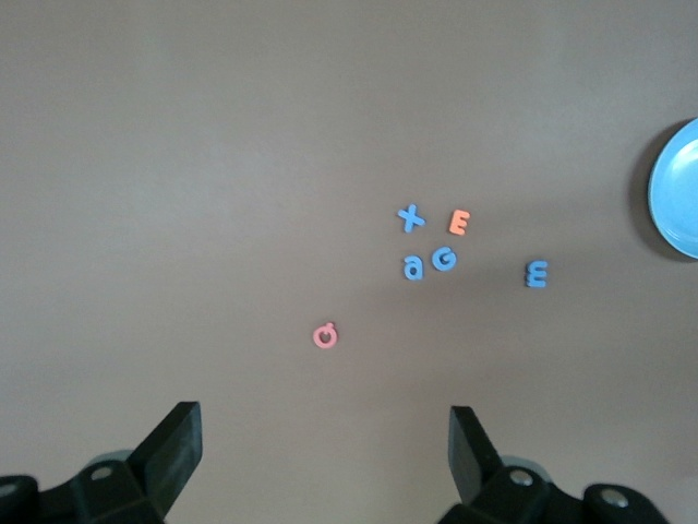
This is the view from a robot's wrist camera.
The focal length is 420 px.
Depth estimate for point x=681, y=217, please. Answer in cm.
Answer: Roughly 58.1 cm.
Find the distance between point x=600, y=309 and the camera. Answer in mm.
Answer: Roughly 607 mm.
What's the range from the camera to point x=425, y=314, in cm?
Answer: Roughly 60.7 cm.
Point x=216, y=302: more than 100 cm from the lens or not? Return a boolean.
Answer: False
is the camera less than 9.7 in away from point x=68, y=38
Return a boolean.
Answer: False
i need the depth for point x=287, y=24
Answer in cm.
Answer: Roughly 54.8 cm.
